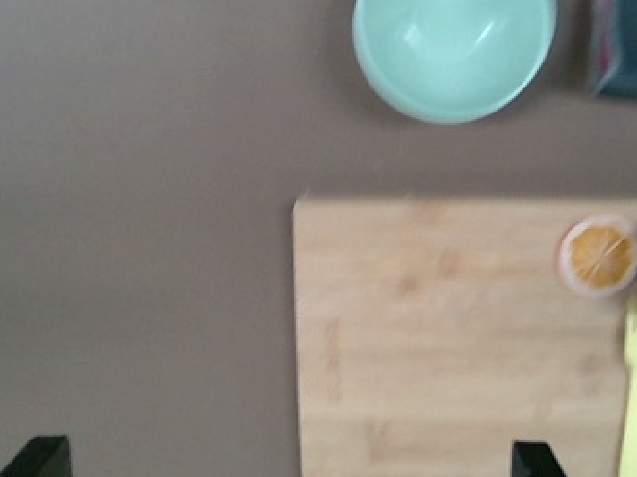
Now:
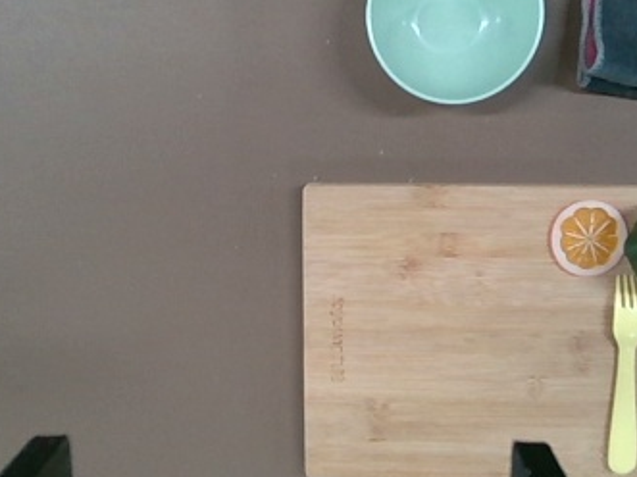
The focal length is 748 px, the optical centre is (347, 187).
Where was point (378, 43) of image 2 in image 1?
[370, 50]
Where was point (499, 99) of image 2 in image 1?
[503, 110]
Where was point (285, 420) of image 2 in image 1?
[281, 440]
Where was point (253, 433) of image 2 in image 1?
[248, 454]
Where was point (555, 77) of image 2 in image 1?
[565, 83]
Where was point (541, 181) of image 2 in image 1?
[550, 195]
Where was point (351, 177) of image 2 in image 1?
[345, 192]
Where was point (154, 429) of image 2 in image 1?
[147, 449]
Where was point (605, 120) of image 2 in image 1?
[619, 128]
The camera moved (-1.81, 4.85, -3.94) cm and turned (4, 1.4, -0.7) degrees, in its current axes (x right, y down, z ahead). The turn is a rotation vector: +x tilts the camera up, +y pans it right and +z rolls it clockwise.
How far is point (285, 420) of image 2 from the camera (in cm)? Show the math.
Match in image 1: (281, 440)
Lens distortion: small
Without the rotation = (281, 440) rotated by (-4, -1.4, 0.7) degrees = (257, 499)
Disparity in y = 499 - 420 = 79 px
Pixels from centre = 499 - 187 = 312 px
Depth = (focal length × move down - pixels from centre × move ahead) / disparity = (748 × 4.85 - 312 × (-3.94)) / 79 = (3627.8 - (-1229.28)) / 79 = 4857.08 / 79 = 61.5 cm
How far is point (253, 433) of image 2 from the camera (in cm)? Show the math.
Match in image 1: (248, 454)
Lens distortion: small
Without the rotation = (248, 454) rotated by (-4, -1.4, 0.7) degrees = (223, 514)
Disparity in y = 514 - 433 = 81 px
Pixels from centre = 514 - 187 = 327 px
Depth = (focal length × move down - pixels from centre × move ahead) / disparity = (748 × 4.85 - 327 × (-3.94)) / 81 = (3627.8 - (-1288.38)) / 81 = 4916.18 / 81 = 60.7 cm
